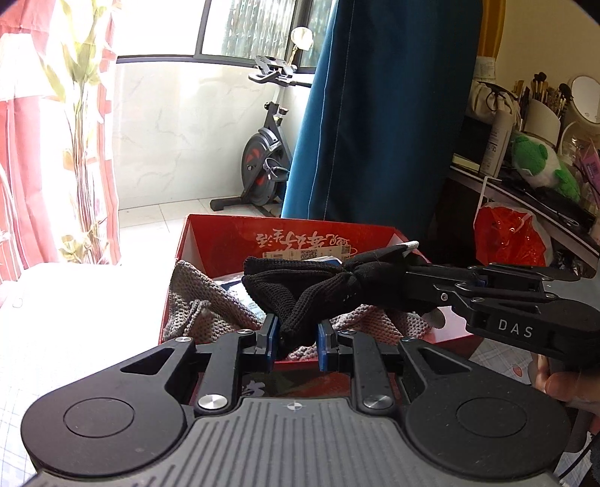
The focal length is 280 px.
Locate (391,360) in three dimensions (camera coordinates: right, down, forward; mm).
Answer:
(33, 37, 87)

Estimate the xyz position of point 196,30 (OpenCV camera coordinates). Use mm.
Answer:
(-679, -1523, 1378)

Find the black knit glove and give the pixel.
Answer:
(300, 288)

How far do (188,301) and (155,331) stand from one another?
162 millimetres

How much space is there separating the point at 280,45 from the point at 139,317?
2273mm

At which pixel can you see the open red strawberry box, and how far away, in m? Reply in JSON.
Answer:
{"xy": [300, 233], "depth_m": 0.381}

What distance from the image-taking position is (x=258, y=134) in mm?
1671

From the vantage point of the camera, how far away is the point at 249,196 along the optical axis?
6.149 ft

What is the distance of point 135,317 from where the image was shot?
0.34 meters

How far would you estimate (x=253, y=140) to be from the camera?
171.7 cm

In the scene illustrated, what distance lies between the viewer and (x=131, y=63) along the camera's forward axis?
121.9 cm

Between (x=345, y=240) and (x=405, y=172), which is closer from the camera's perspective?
(x=345, y=240)

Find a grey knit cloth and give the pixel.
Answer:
(195, 299)

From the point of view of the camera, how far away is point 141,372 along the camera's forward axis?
7.2cm

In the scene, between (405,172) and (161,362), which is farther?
(405,172)

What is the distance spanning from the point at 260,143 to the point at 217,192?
1.909 feet

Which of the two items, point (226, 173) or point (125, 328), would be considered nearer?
point (125, 328)

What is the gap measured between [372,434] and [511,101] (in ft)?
2.63

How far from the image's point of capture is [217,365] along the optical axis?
77 mm

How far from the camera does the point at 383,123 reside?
1.346ft
